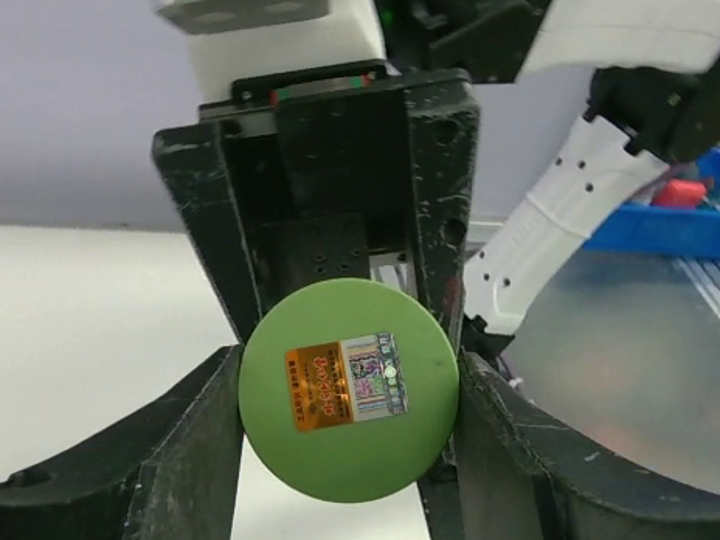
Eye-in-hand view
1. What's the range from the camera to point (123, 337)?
63.0 centimetres
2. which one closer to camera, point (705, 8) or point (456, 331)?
point (456, 331)
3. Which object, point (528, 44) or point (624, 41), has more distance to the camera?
point (624, 41)
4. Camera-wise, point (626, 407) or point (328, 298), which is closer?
point (328, 298)
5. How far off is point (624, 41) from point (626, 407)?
48.7 centimetres
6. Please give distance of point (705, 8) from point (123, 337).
57.2 centimetres
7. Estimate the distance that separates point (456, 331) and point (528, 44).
15.0 centimetres
